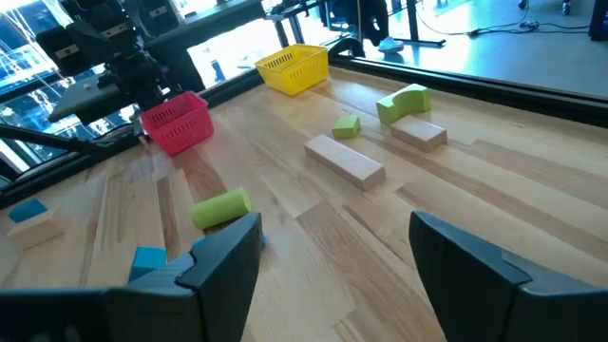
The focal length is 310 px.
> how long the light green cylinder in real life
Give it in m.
Approximately 0.065 m
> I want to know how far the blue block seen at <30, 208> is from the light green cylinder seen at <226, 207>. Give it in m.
Approximately 0.384 m
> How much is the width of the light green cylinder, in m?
Approximately 0.027 m
